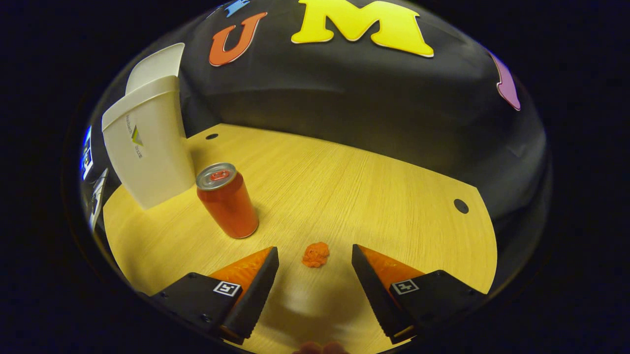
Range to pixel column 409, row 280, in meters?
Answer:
0.067
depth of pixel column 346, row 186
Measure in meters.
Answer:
0.316
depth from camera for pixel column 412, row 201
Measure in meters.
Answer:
0.286
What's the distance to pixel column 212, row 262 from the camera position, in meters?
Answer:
0.163
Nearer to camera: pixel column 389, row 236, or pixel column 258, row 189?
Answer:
pixel column 389, row 236
